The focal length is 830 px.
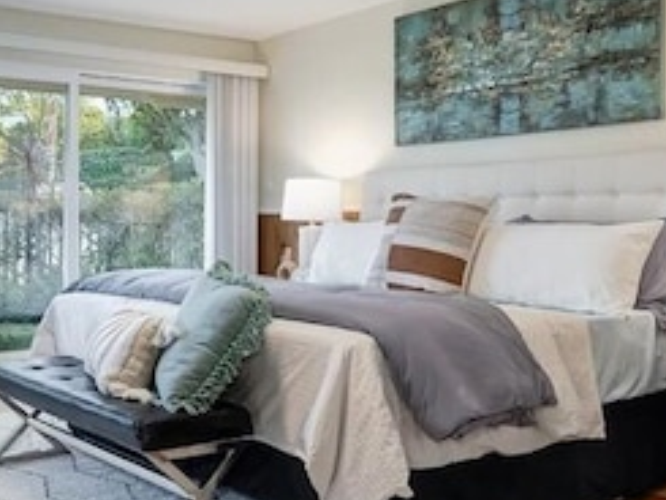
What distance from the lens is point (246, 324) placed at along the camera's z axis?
2541mm

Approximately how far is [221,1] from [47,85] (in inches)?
48.5

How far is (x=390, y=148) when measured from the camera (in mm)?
5266

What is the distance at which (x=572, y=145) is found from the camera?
447cm

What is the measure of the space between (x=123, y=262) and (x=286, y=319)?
302 cm

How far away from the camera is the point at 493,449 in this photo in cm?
274

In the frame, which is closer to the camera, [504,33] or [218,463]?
[218,463]

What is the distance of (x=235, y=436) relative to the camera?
2500 millimetres

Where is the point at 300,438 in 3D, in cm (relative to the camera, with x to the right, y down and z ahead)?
(-11, 57, 254)

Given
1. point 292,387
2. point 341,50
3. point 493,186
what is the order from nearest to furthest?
point 292,387 < point 493,186 < point 341,50

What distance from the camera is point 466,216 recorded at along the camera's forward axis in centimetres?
399

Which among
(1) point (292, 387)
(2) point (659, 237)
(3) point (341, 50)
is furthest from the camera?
(3) point (341, 50)

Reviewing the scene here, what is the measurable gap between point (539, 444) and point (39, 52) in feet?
12.3

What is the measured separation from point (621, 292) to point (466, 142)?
156 centimetres

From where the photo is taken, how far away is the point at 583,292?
360 cm

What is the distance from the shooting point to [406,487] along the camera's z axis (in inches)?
93.1

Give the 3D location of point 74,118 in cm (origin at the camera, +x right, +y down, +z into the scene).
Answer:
(-168, -86, 518)

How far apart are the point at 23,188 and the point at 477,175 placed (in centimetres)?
272

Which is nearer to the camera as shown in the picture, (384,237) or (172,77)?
(384,237)

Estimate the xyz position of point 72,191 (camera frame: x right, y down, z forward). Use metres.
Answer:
(-1.71, -0.38, 5.20)

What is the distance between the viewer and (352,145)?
5506mm

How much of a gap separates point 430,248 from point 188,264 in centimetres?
256

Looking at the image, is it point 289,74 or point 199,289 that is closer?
point 199,289
